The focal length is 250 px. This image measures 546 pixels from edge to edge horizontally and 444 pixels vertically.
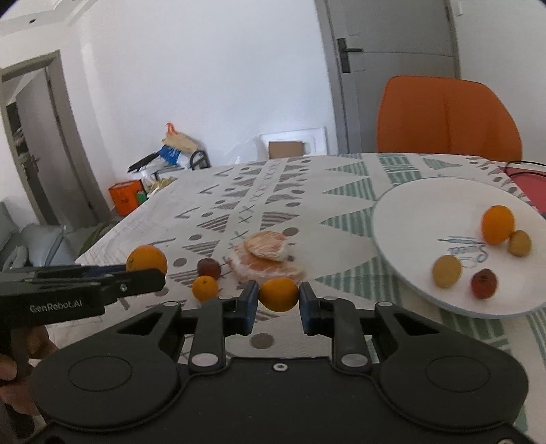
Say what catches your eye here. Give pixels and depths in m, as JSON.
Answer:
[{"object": "small dark fruit", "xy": [209, 267], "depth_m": 0.241}, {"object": "white plate", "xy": [410, 218], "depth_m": 0.240}]

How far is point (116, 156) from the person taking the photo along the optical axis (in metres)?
2.125

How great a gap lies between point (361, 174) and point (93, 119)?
273.8cm

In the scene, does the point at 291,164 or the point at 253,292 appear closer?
the point at 253,292

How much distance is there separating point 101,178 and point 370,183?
2744mm

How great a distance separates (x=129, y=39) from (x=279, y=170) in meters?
2.179

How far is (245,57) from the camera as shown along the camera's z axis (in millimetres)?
1424

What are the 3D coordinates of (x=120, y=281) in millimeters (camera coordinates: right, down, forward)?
(-111, 38, 147)

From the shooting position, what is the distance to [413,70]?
1.197 metres

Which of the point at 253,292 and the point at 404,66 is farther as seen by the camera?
the point at 404,66

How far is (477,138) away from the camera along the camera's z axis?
54.3 centimetres

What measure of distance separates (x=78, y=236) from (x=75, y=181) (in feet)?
1.957

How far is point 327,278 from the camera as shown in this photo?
0.725 ft

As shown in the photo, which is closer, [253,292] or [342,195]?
[253,292]

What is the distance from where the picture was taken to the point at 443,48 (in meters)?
1.044

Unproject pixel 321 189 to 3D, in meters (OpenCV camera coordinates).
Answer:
(0.058, -0.053, 0.363)

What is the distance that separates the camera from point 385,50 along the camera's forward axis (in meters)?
1.179

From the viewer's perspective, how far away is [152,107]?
5.766 feet
